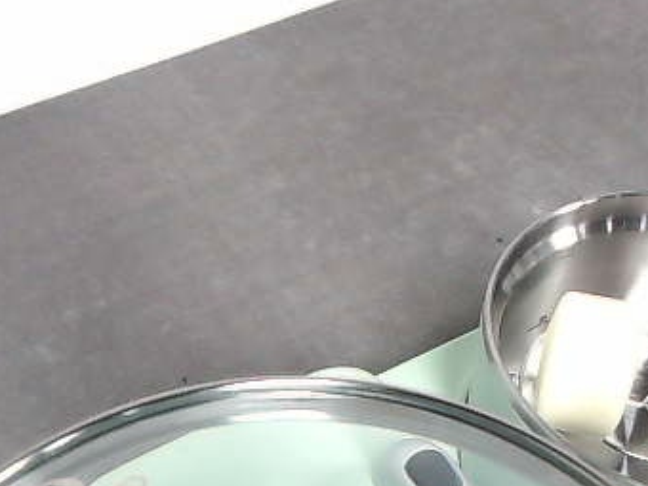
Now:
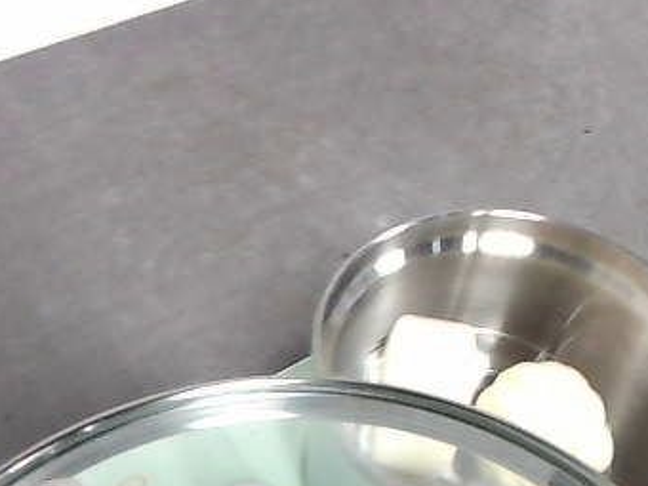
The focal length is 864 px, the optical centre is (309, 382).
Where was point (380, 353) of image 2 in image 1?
[544, 328]
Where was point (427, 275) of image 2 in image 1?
[595, 253]
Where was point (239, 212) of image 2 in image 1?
[397, 197]
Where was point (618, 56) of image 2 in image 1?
out of view
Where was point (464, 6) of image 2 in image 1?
out of view
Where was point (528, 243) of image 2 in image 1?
out of view
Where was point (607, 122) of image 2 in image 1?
out of view
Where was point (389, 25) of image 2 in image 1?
[549, 16]
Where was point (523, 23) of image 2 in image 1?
out of view
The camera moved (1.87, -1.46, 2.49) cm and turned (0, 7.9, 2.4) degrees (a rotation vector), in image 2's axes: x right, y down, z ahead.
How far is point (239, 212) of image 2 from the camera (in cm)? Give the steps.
Same point in image 1: (397, 197)
Lens distortion: small
Without the rotation = (397, 197) rotated by (0, -7.9, -2.4) degrees = (270, 197)
Disparity in x = 270 - 239 = 31 px
Pixels from centre = 270 - 309 = -39 px
Depth = (focal length * move right - pixels from centre * move ahead) / disparity = (864 * 1.87 - (-39) * 2.49) / 31 = (1615.68 - (-97.11)) / 31 = 1712.79 / 31 = 55.3 cm
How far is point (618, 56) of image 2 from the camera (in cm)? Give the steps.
Same point in image 1: out of view, so can't triangulate
Depth by eye ~ 69.1 cm
